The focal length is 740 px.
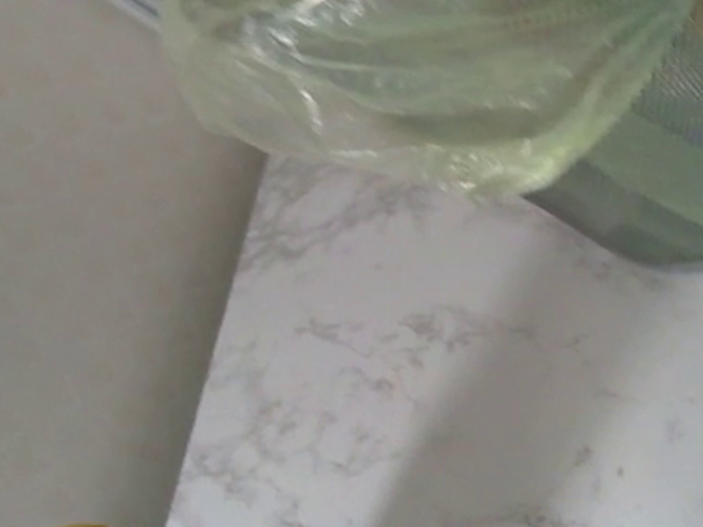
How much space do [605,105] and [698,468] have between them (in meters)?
0.21

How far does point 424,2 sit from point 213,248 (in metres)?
0.71

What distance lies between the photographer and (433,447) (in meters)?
0.50

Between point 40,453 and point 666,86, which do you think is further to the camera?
point 40,453

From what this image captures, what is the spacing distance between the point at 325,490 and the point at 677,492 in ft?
0.95

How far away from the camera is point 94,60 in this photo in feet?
2.74

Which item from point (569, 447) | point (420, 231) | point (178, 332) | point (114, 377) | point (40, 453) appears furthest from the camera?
point (178, 332)

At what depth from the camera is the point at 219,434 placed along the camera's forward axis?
71.8 cm

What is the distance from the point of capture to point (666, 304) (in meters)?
0.40

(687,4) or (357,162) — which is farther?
(357,162)

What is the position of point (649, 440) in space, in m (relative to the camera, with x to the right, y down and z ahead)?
(0.161, 0.096, 0.378)

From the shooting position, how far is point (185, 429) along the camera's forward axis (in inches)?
32.81

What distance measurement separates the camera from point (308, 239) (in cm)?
72.9

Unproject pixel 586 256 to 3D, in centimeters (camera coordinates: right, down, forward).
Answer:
(15.1, -0.5, 45.9)

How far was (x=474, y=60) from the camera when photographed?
0.23 m

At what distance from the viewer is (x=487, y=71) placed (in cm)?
23.7

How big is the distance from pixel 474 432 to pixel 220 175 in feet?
1.78

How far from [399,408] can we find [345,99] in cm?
33.1

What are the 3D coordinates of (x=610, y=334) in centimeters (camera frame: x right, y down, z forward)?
(15.5, 4.2, 42.3)

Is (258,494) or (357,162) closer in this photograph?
(357,162)

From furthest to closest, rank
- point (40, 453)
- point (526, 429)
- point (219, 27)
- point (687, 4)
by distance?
point (40, 453), point (526, 429), point (219, 27), point (687, 4)

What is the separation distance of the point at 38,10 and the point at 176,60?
1.980ft

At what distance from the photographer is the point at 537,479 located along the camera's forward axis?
0.42 meters
